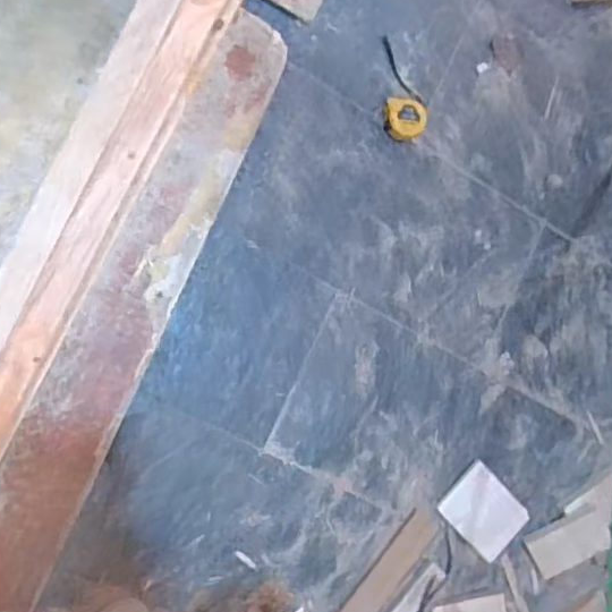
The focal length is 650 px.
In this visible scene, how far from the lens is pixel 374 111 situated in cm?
114.5

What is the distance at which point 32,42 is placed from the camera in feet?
3.168

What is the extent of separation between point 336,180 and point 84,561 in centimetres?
73.6

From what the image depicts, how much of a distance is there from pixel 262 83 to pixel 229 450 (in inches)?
23.36

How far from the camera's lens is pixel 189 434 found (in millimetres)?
1030

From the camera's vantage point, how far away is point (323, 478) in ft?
3.581

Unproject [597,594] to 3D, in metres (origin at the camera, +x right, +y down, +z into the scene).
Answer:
(0.540, 0.536, 1.212)

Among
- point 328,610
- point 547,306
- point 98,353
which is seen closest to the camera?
point 98,353

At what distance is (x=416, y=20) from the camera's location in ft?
3.868

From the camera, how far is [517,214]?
1.216 metres

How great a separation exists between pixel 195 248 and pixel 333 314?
25.7cm

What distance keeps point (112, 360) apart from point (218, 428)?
0.663 ft

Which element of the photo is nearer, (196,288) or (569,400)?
(196,288)

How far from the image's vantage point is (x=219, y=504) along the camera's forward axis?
1040 millimetres

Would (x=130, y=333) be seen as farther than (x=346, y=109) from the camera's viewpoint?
No

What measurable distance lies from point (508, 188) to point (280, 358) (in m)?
0.520

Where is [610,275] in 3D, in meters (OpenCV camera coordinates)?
(0.569, -0.054, 1.271)

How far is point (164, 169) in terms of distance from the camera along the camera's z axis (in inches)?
39.65

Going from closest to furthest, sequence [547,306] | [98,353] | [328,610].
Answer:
[98,353], [328,610], [547,306]

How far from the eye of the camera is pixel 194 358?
1038 mm

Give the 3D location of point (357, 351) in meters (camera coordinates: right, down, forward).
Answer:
(0.087, 0.079, 1.121)

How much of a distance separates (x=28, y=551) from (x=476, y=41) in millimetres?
1127

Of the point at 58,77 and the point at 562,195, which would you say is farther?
the point at 562,195
